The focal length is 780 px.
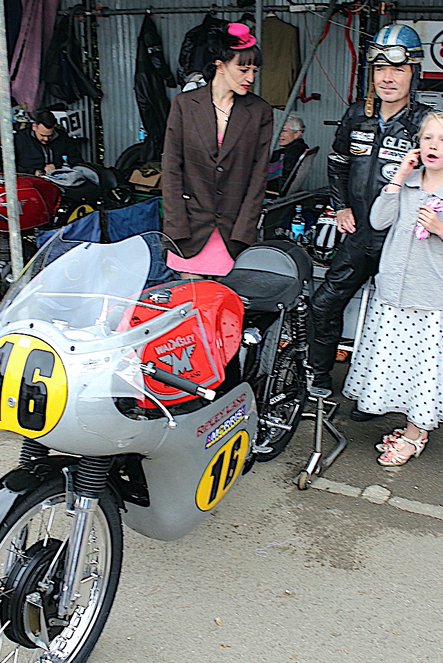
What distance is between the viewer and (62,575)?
2.28 meters

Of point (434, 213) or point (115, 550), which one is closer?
point (115, 550)

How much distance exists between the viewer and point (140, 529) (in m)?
2.60

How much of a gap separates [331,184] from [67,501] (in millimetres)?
2439

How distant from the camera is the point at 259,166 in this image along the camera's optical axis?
389 centimetres

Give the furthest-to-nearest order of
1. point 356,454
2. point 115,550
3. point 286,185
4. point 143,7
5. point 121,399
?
point 143,7 > point 286,185 > point 356,454 > point 115,550 > point 121,399

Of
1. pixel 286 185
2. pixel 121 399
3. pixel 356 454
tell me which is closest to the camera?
pixel 121 399

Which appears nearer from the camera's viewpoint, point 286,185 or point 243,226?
point 243,226

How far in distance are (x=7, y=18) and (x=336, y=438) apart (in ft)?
21.4

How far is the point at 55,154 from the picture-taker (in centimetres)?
645

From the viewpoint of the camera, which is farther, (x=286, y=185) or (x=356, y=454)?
(x=286, y=185)

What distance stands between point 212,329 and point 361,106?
1880mm

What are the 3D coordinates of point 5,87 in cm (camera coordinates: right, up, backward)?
(-85, 97, -307)

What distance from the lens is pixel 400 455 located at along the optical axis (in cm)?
378

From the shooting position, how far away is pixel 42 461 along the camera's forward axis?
2.24 metres

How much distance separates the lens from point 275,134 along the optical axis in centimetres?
641

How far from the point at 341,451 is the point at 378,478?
279 millimetres

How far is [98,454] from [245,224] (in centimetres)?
199

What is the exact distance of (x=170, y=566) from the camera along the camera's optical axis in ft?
9.96

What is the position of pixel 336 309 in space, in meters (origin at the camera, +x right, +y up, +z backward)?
(0.61, 0.12, -4.16)

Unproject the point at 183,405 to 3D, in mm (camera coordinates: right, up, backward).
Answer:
(-118, -229, -2409)

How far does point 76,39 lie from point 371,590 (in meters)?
7.44

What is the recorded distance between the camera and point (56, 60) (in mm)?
8488
